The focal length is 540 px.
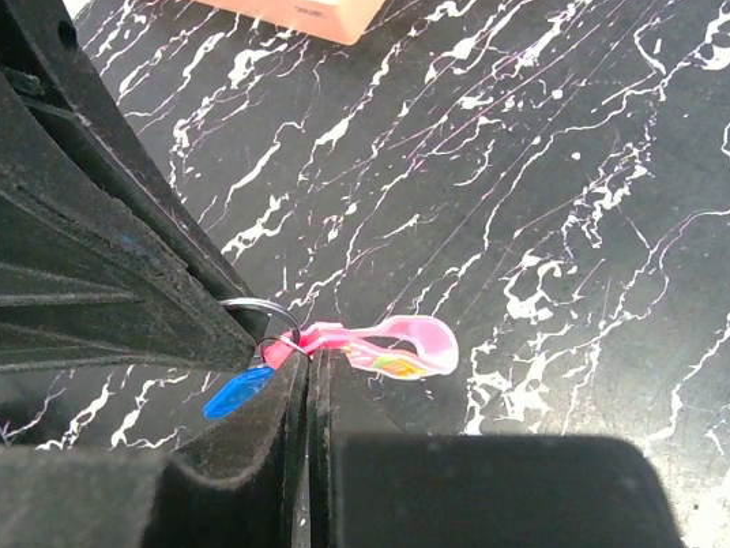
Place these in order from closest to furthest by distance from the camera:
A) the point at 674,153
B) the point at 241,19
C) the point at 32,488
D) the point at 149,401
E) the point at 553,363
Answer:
the point at 32,488
the point at 553,363
the point at 674,153
the point at 149,401
the point at 241,19

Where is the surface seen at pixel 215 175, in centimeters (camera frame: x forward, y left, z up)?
(42.7, 11.9, 7.9)

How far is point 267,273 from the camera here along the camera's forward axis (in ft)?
1.235

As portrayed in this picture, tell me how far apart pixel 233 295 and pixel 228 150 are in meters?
0.330

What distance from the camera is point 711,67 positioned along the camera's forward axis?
33.2 cm

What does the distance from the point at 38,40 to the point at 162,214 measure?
3.8cm

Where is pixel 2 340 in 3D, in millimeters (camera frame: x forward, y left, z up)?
(117, 83, -15)

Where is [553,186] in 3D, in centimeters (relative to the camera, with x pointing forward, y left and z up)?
(33.5, -11.5, 5.4)

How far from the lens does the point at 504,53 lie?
382mm

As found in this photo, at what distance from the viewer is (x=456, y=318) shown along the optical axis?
1.059 ft

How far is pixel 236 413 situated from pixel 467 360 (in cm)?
23.5

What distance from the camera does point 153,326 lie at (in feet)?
0.403

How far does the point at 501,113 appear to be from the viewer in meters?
0.365

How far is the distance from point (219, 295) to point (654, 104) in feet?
1.032

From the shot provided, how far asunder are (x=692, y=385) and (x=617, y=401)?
1.42 inches

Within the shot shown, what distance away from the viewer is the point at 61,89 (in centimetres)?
9.5

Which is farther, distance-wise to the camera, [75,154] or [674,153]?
[674,153]

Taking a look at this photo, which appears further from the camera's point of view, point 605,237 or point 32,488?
point 605,237

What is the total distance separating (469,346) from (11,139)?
0.877 ft

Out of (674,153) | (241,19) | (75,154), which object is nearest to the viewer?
(75,154)

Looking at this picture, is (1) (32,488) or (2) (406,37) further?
(2) (406,37)

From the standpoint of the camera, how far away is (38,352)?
119 mm

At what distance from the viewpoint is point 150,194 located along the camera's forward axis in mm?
112
